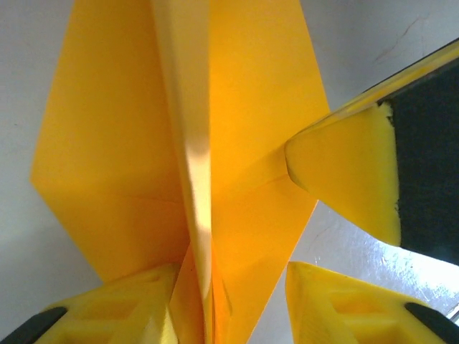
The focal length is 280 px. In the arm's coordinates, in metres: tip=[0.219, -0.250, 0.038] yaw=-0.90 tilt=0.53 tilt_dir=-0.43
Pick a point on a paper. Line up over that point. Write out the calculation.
Paper: at (244, 107)
Spot straight below the gripper: (211, 251)
Error right in the image ≈ 0.016 m
Error up in the image ≈ 0.055 m
Image right, in the arm's axes = (cos(yaw), sin(yaw)) = (cos(-0.90), sin(-0.90)) = (0.622, -0.783)
Image up, in the arm's axes = (-sin(yaw), cos(yaw)) = (0.783, 0.622)
Move = error right × image right + error up × image up = 0.016 × (0.622, -0.783) + 0.055 × (0.783, 0.622) = (0.053, 0.022) m
New position = tip + move = (0.219, -0.250) + (0.053, 0.022) = (0.272, -0.228) m
Distance to move = √(0.053² + 0.022²) = 0.057 m
Already lined up (within 0.02 m)? 0.057 ≥ 0.02, so no
